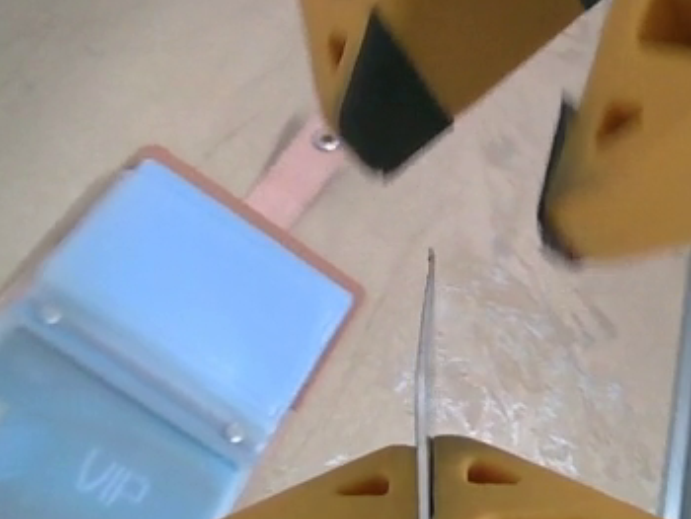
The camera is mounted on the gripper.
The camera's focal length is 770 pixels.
> is the camera less than 26 cm away from the spot at <176, 121>
No.
> does the spot at <338, 502> exceed 3.5 cm in distance from the camera
Yes.
> Say which is more distant from the camera: the spot at <348, 158> or the spot at <314, 346>.
The spot at <348, 158>.
> What's the z-distance of the spot at <89, 328> from the camera?
About 27 cm.
> Depth estimate for the spot at <429, 113>, please.
About 13 cm.
